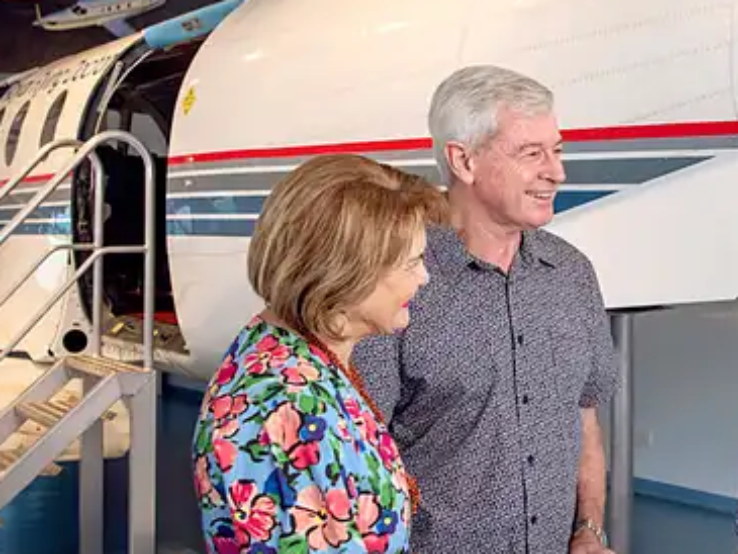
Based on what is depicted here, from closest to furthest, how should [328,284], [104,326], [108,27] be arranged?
[328,284]
[104,326]
[108,27]

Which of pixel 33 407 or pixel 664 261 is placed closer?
pixel 664 261

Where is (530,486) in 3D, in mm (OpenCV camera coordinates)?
(260, 336, 2086)

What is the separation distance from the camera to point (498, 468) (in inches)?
80.8

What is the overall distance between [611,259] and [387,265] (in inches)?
87.6

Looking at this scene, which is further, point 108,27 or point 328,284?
point 108,27

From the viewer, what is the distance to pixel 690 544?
634 cm

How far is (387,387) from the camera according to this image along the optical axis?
1.99 meters

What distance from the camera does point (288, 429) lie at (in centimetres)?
151

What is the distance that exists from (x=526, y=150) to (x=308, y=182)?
49 cm

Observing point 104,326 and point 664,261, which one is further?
point 104,326

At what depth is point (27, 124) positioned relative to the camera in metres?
8.37

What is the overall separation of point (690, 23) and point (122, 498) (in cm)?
597

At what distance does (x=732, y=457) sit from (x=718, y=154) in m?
3.89

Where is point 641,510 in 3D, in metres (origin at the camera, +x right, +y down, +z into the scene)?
(1.55, 1.33, 7.30)

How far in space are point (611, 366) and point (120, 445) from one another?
4.60 metres

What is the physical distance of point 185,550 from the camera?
22.6ft

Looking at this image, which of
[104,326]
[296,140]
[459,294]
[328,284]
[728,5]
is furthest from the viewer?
[104,326]

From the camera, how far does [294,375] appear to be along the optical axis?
5.08ft

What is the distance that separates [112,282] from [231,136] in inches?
130

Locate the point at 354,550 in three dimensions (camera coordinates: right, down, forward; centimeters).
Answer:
(-1, 31, 151)

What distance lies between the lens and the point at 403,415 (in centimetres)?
206

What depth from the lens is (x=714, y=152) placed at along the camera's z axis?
11.5ft
